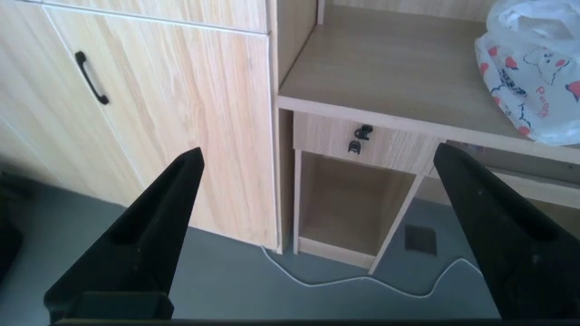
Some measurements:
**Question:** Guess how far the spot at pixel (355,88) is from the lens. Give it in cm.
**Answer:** 54.8

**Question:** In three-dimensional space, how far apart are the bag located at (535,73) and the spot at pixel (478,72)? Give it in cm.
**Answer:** 14.2

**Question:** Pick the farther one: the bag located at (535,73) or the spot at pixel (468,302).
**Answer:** spot at pixel (468,302)

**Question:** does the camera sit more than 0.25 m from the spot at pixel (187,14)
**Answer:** yes

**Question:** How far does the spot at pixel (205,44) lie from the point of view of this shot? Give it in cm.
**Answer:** 49.0

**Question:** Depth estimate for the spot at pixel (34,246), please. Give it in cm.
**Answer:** 101.7

